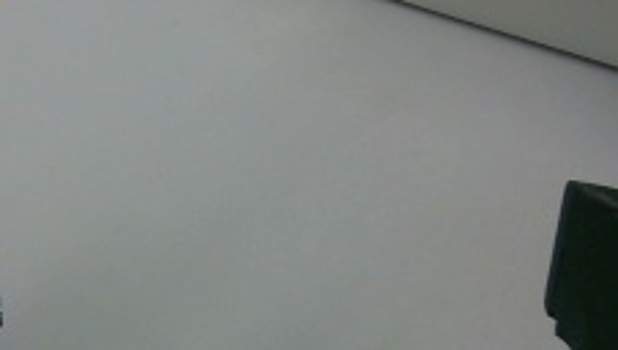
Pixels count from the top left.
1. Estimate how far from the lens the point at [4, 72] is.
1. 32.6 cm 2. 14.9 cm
1. 32.6 cm
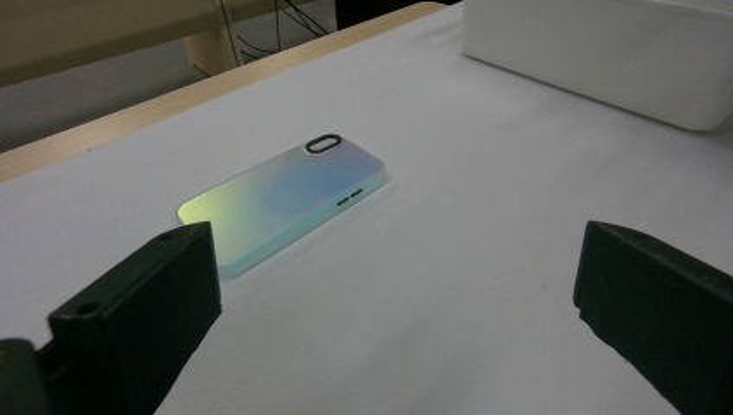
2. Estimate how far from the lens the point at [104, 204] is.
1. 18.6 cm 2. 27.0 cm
2. 27.0 cm
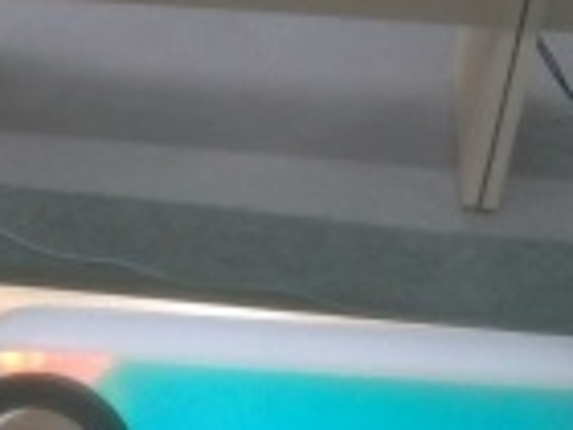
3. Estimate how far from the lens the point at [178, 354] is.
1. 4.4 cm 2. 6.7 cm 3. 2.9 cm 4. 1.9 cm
2. 6.7 cm
